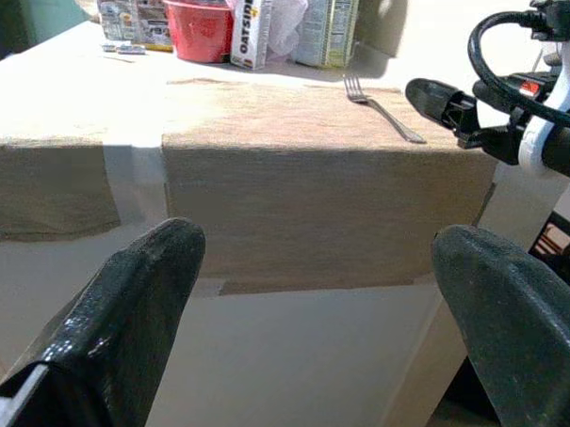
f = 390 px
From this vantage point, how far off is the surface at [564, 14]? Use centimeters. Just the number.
19.5
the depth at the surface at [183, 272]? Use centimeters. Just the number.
8.8
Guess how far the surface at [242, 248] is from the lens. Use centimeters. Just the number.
39.5
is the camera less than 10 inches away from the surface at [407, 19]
No
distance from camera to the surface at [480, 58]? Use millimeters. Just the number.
200
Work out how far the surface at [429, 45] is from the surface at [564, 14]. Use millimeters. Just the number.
371
